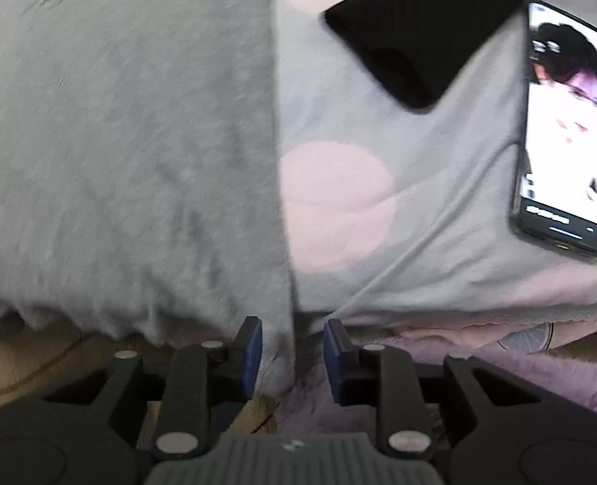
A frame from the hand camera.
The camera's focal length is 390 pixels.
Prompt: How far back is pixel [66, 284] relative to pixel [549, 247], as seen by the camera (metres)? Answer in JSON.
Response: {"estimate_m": 0.036}

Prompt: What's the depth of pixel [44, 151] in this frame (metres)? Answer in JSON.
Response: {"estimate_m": 0.228}

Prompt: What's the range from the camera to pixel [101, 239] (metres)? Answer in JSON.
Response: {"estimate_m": 0.221}

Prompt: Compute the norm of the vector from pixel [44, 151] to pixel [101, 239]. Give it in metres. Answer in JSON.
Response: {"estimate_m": 0.082}

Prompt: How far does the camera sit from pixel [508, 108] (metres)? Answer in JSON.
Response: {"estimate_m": 0.197}

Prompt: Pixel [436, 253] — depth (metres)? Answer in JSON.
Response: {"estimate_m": 0.197}

